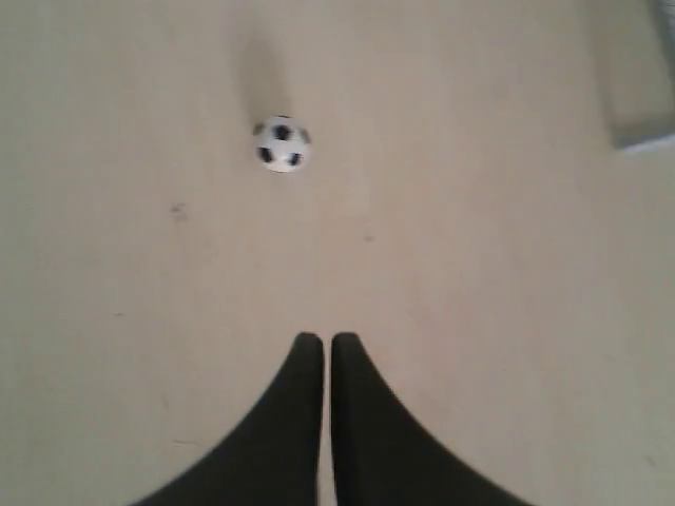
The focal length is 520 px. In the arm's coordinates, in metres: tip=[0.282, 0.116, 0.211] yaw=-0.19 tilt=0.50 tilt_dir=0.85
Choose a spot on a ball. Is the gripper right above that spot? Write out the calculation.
Ball: at (282, 139)
Spot straight below the gripper: (235, 304)
Offset right in the image ~ 0.021 m
Offset up in the image ~ 0.100 m
Image right, in the arm's axes = (cos(yaw), sin(yaw)) = (cos(-0.19), sin(-0.19)) = (0.982, -0.189)
Image up, in the arm's axes = (-sin(yaw), cos(yaw)) = (0.189, 0.982)
Move = offset right * image right + offset up * image up = 0.021 * (0.982, -0.189) + 0.100 * (0.189, 0.982) = (0.040, 0.094) m
Goal = tip + move = (0.282, 0.116) + (0.040, 0.094) = (0.322, 0.210) m
Length of the move = sqrt(0.040**2 + 0.094**2) = 0.102 m
Lined up (within 0.02 m)? 0.102 >= 0.02, so no
